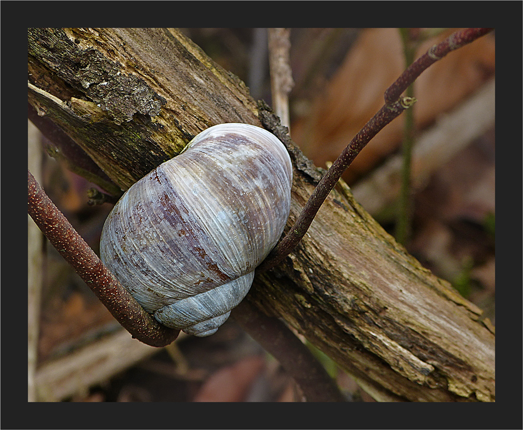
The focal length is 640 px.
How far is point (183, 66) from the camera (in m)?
0.122
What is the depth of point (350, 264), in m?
0.128
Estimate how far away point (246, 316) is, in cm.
13.5
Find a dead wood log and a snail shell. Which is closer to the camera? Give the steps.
Dead wood log: pixel (335, 250), depth ≈ 12.8 cm
Snail shell: pixel (201, 226), depth ≈ 10.6 cm
Comparison: 10.6 < 12.8
Answer: snail shell
